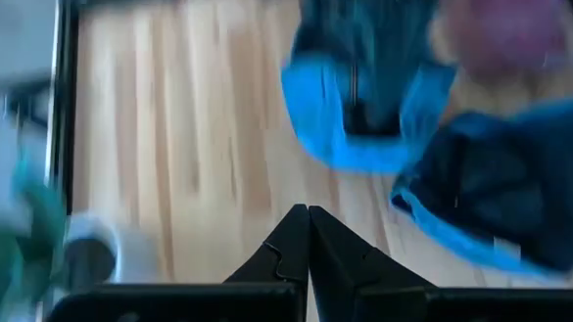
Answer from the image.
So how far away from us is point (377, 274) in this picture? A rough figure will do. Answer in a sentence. Seen from the camera, point (377, 274) lies at a depth of 6 cm.
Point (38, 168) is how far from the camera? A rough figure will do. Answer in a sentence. The depth of point (38, 168) is 44 cm.
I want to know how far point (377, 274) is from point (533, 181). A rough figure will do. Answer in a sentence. Point (377, 274) and point (533, 181) sit about 42 cm from each other.
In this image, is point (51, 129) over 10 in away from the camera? yes
